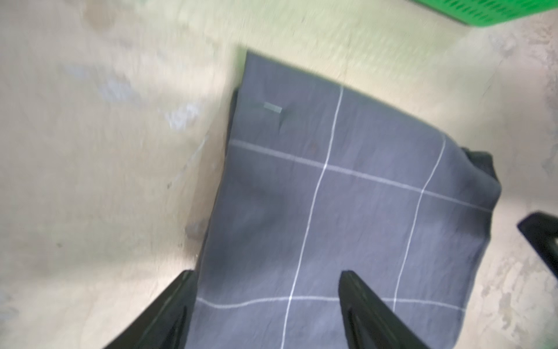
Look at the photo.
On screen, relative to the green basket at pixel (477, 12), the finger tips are lower.
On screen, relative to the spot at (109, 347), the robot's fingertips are higher.
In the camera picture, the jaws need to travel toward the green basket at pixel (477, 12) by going up.
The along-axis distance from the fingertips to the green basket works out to 13.3 centimeters.
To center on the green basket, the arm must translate right.
